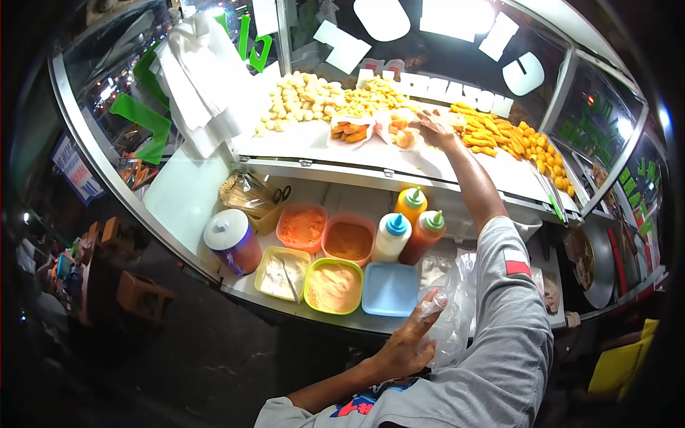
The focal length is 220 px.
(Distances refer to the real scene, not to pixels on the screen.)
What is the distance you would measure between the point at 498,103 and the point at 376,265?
2.758 feet

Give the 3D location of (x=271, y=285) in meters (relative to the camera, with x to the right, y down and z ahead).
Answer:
(-0.178, 0.177, 0.530)

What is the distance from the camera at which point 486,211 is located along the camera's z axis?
300mm

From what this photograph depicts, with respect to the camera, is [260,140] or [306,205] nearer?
[260,140]

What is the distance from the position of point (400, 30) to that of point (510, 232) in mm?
730

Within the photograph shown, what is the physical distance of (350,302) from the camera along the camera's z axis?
493 mm

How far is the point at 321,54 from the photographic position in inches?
41.51

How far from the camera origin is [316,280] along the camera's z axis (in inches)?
20.67

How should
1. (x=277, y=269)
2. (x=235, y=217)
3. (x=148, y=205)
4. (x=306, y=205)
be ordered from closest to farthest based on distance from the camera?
(x=148, y=205) → (x=235, y=217) → (x=277, y=269) → (x=306, y=205)

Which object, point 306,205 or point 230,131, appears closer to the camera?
point 230,131

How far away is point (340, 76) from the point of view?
33.43 inches

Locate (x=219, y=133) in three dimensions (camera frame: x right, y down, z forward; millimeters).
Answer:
(-278, -190, 422)

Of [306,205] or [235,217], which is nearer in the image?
[235,217]

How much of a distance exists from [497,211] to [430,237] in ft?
0.580

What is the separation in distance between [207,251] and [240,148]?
1.024ft

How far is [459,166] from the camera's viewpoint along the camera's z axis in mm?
384

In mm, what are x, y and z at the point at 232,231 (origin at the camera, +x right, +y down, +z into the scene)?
(-253, 36, 472)

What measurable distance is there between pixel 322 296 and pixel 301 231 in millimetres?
185

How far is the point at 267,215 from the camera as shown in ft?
1.952

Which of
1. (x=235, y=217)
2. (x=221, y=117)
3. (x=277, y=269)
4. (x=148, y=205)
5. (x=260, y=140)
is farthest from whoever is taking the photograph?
(x=260, y=140)

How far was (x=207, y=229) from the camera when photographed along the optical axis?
0.476 metres

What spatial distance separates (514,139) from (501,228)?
61.6cm

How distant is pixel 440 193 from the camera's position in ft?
1.830
